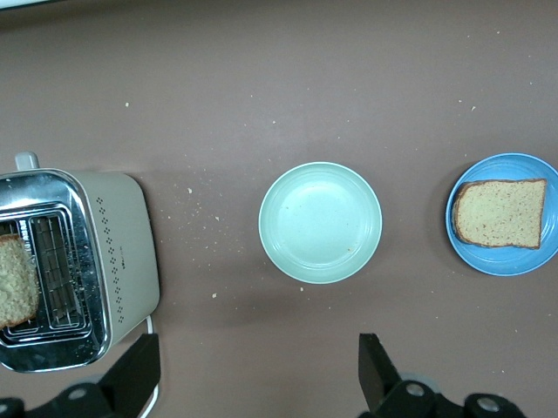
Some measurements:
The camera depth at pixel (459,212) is 53.5cm.
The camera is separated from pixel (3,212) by 39.7cm.
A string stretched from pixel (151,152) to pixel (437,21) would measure 51.5cm.
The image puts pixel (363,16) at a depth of 54.1cm.
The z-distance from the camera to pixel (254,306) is 58.7cm.
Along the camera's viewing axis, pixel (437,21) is 53.7cm out.
